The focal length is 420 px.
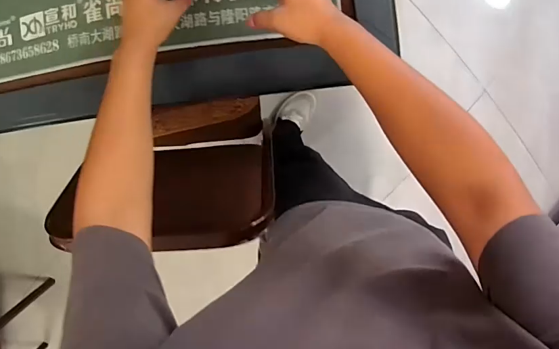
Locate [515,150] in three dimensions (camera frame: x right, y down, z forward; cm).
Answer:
(98.3, -8.2, 152.4)

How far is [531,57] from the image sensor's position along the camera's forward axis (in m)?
1.423

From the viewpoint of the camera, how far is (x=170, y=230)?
59.8cm

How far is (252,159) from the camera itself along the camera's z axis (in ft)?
2.426

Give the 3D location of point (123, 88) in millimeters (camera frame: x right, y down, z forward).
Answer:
(-181, -99, 452)

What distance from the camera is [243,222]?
0.624m

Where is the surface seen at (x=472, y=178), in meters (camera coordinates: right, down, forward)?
(0.166, 0.006, 0.330)

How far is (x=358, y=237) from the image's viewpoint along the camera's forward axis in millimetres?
507

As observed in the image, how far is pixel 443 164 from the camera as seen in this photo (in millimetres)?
352

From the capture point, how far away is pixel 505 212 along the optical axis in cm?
30.9

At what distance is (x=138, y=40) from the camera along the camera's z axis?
46.9cm

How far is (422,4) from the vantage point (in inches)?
53.51
